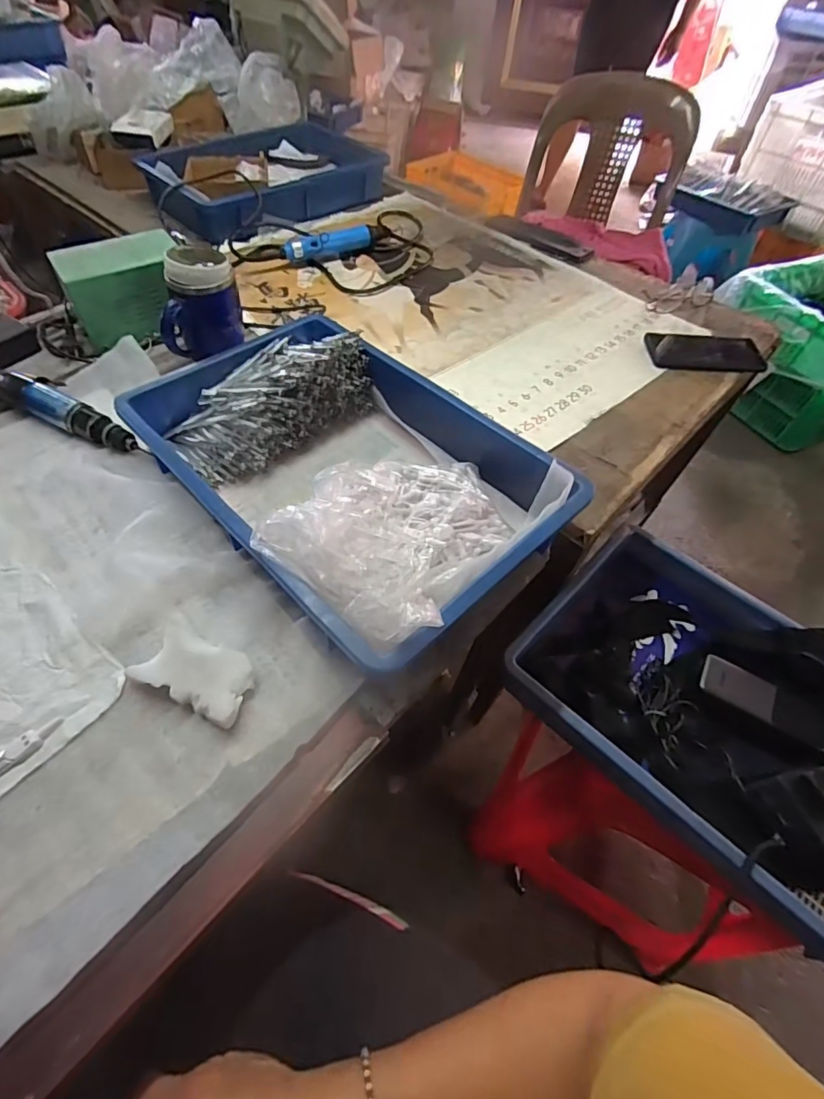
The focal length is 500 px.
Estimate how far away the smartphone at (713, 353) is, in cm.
76.1
